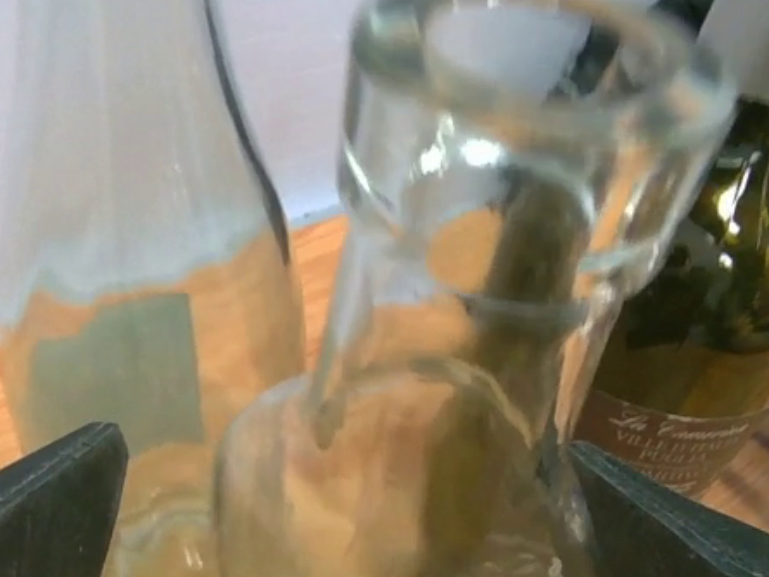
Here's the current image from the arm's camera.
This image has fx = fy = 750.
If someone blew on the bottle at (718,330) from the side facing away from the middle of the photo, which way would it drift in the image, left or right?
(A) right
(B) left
(B)

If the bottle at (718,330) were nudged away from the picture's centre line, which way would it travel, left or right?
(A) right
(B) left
(A)

